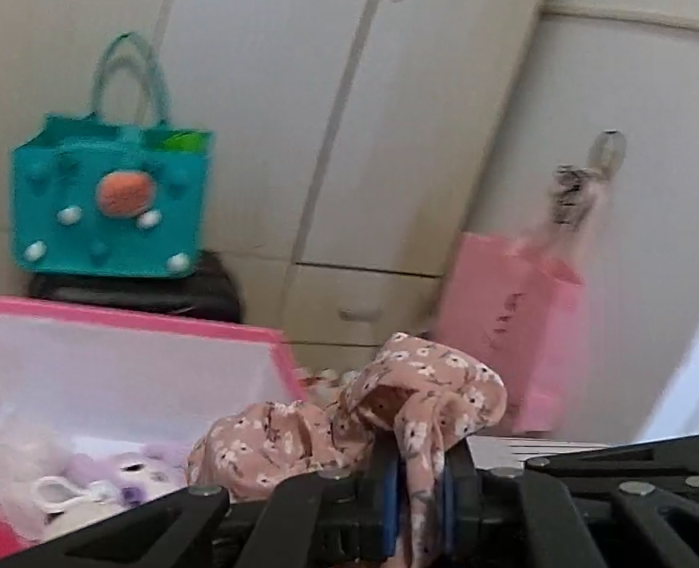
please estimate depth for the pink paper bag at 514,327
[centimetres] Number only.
97.3
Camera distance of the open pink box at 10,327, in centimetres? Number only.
34.3
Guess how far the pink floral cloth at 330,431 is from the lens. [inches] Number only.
6.0
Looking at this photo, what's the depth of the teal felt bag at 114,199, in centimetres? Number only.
79.9
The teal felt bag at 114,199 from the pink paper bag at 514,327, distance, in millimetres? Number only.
664
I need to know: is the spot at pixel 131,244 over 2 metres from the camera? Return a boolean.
false
